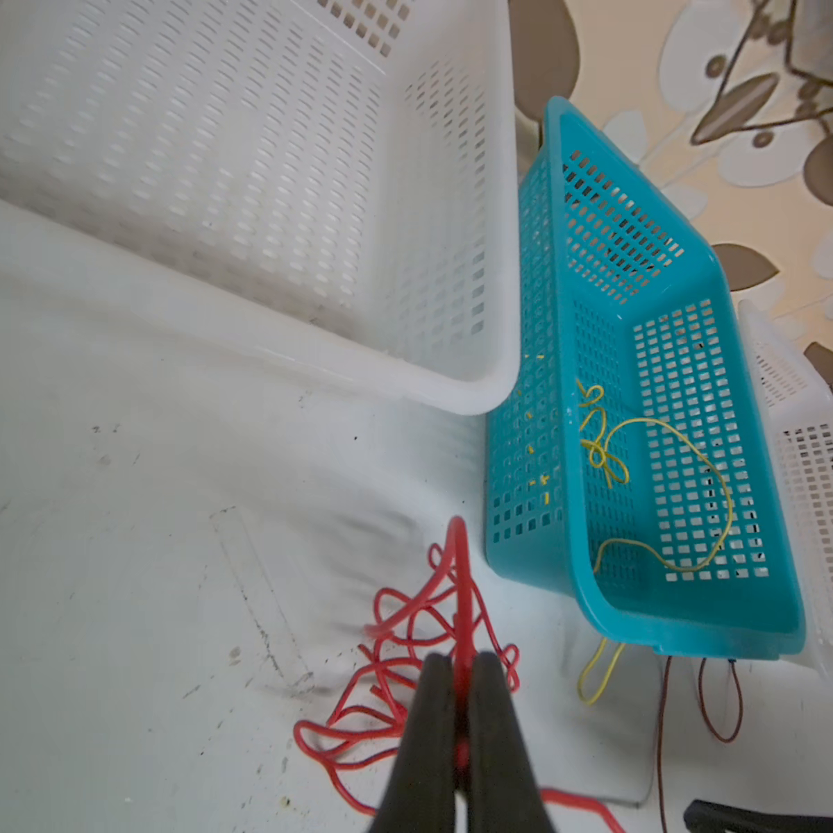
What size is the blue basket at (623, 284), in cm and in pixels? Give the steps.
True span ≈ 31.5 cm
Opposite edges: (545, 121), (660, 652)
Apparent span = √((660 - 545)² + (652 - 121)²) = 543 px
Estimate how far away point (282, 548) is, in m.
0.23
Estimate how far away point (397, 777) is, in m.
0.06
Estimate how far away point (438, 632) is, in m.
0.27
